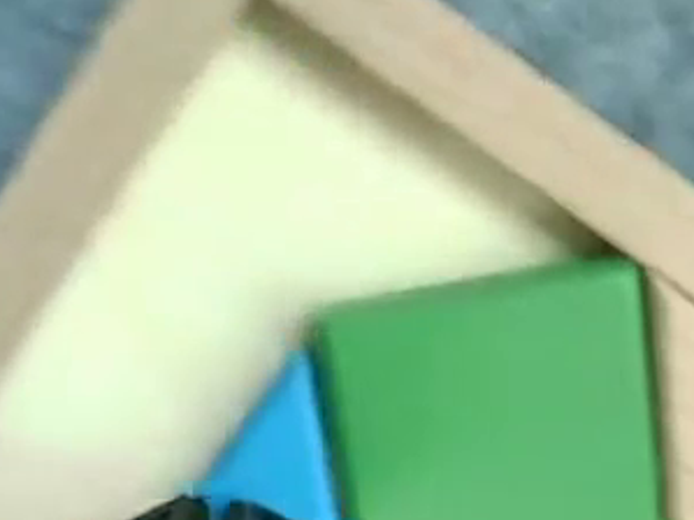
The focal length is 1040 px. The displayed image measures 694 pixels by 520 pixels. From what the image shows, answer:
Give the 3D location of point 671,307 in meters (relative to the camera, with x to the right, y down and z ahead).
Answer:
(0.035, 0.005, 0.116)

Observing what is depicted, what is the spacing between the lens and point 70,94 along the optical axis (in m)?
0.108

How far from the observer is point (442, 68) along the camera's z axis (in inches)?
4.30

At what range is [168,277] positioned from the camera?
0.389 ft

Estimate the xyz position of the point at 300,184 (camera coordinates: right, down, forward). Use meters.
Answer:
(-0.005, -0.008, 0.117)

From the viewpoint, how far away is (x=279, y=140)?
0.116m

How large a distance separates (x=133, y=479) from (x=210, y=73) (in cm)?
4.9

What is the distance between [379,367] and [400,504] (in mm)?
17

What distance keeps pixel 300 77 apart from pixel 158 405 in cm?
4.1

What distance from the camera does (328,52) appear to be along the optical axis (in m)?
0.112

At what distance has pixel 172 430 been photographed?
0.123 m

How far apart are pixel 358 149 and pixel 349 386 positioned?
26mm

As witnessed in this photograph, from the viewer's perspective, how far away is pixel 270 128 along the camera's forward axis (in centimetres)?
11.5

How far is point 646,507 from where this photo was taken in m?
0.119

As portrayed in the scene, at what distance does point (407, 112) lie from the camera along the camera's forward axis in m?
0.114

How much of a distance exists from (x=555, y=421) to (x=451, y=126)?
34 mm

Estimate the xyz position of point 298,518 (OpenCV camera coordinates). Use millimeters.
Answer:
(-6, 30, 120)

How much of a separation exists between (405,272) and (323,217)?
1.1cm
